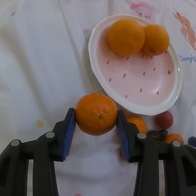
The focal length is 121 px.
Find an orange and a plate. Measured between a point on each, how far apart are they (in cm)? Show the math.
Orange: pixel (96, 114), depth ≈ 10.3 cm
Plate: pixel (170, 103), depth ≈ 18.3 cm
Gap across the image ≈ 13.4 cm
Depth gap = 18.3 - 10.3 = 8.0 cm
Total distance = √(gap across the image² + depth gap²) = √(13.4² + 8.0²) = 15.6 cm
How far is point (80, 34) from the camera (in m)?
0.191
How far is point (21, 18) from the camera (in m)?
0.147
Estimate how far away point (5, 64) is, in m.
0.140
